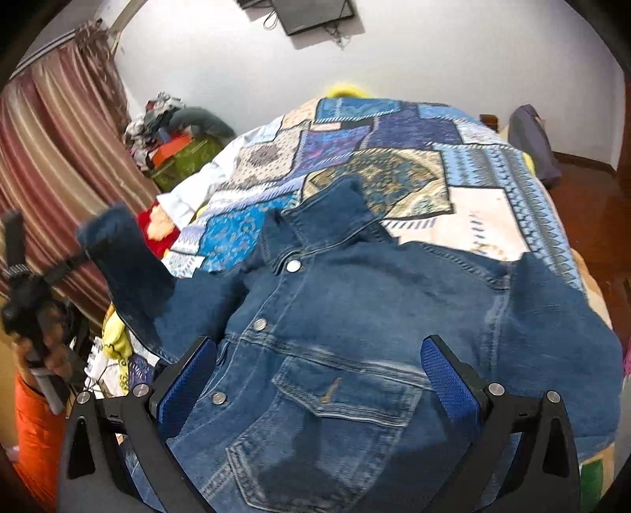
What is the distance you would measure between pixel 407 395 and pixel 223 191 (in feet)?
2.102

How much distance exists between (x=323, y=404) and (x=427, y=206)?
10.45 inches

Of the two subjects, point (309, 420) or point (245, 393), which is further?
point (245, 393)

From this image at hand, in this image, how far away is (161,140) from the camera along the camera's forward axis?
1205 millimetres

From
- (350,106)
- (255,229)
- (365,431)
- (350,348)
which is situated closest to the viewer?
(365,431)

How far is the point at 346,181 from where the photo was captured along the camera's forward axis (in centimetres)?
30.1

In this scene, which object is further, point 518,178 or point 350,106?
point 350,106

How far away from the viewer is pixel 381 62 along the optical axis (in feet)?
3.117

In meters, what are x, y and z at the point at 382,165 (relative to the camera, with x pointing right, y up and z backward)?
(0.103, 0.162, -0.356)

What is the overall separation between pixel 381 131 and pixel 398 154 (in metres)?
0.137

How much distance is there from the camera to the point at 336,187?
12.10 inches

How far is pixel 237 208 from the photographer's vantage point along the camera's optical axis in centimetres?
51.4

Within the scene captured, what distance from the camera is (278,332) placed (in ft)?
0.850

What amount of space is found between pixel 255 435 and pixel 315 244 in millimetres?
245

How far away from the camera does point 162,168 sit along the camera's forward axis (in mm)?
1334

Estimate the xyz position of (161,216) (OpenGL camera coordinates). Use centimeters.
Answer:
(-49.0, 15.4, -63.3)

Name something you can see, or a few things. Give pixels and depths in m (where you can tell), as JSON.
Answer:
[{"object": "red plush toy", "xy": [157, 229], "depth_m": 0.616}, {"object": "dark screen", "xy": [315, 15]}, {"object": "denim jacket", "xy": [355, 335], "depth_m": 0.221}, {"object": "patchwork quilt", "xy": [413, 166], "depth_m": 0.343}]

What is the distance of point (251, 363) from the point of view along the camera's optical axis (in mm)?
243
